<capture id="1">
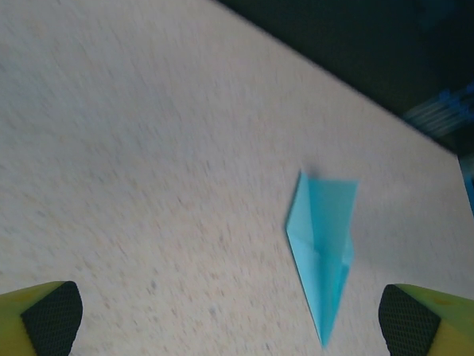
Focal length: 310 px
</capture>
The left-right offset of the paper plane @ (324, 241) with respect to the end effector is 12 centimetres right.
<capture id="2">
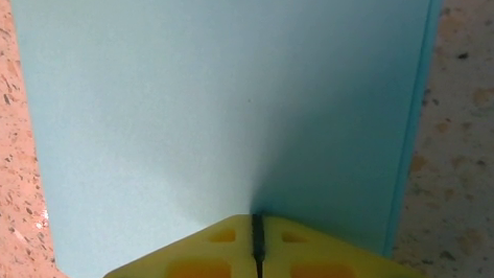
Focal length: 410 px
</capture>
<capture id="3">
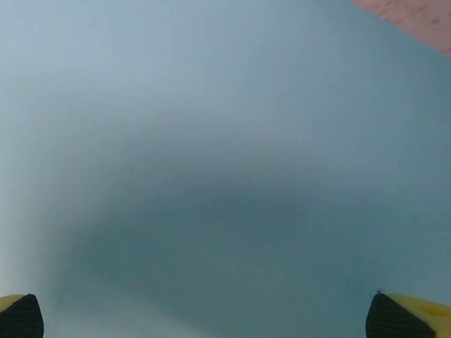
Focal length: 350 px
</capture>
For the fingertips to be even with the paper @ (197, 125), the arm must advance 4 centimetres.
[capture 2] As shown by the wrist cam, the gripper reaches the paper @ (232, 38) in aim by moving up.
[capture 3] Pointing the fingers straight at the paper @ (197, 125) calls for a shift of 0 centimetres left and 4 centimetres up.
